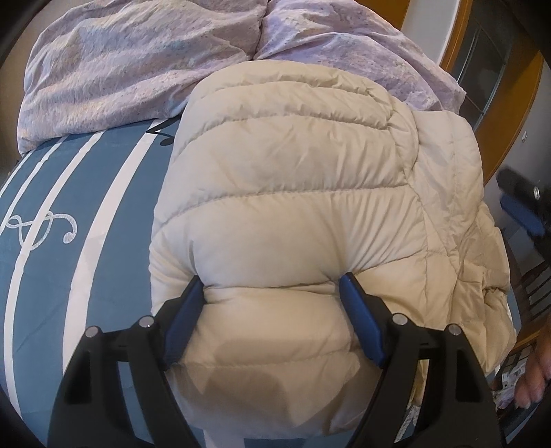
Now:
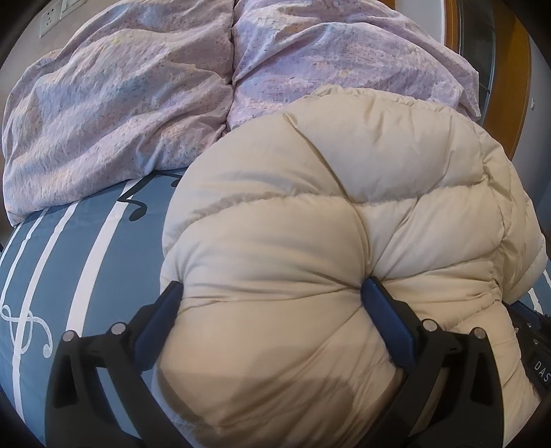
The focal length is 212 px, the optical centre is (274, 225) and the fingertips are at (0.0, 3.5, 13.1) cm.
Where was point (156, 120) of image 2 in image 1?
[193, 76]
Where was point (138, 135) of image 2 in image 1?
[176, 85]
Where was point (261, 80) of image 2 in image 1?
[276, 63]
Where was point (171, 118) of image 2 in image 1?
[204, 77]
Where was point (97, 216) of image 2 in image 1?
[127, 140]
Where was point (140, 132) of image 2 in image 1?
[178, 83]
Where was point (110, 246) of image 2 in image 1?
[140, 165]
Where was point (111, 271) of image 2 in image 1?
[141, 187]
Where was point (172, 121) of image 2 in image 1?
[203, 79]
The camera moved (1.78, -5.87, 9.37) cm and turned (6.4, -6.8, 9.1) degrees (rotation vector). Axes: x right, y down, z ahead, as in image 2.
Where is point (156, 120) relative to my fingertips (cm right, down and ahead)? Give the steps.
Match in image 1: (193, 76)
Lens distortion: too large to triangulate
Depth by eye ≈ 22.9 cm
Right of the camera ≈ -15.8 cm
Down from the camera ≈ -14.3 cm
Offset = (right, down, depth) − fingertips = (-15.8, -14.3, 22.9) − (0.0, 3.5, 13.1) = (-15.8, -17.8, 9.8) cm
Between the fingers? no
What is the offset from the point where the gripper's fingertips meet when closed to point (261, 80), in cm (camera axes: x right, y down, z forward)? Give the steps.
Match in image 1: (276, 63)
Lens distortion: too large to triangulate
Depth by eye ≈ 25.1 cm
Right of the camera ≈ -1.8 cm
Down from the camera ≈ -20.6 cm
Offset = (right, down, depth) − fingertips = (-1.8, -20.6, 25.1) − (0.0, 3.5, 13.1) = (-1.8, -24.1, 12.0) cm
Between the fingers? no
